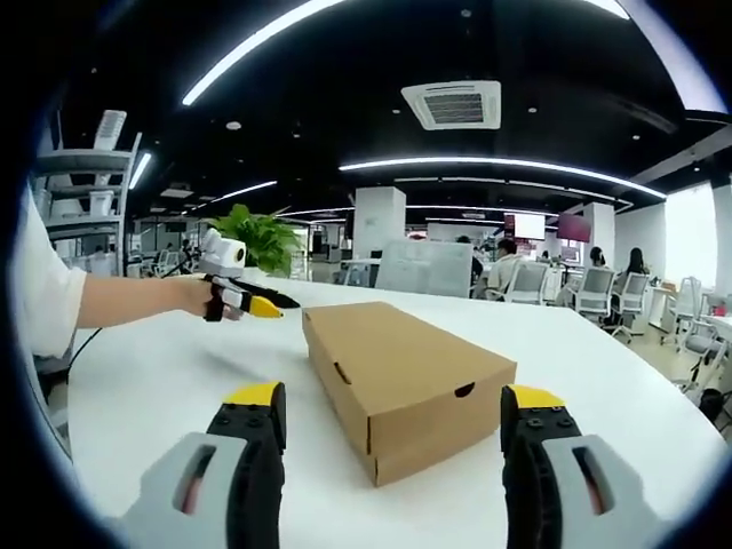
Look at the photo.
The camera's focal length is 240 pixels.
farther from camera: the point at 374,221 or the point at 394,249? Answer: The point at 374,221
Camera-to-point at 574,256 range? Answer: 2.64 m
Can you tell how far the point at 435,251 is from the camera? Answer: 1.11 m
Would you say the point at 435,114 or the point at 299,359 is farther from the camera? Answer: The point at 435,114
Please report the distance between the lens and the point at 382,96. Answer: 2.12 m
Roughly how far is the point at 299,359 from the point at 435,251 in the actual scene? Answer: 0.86 m
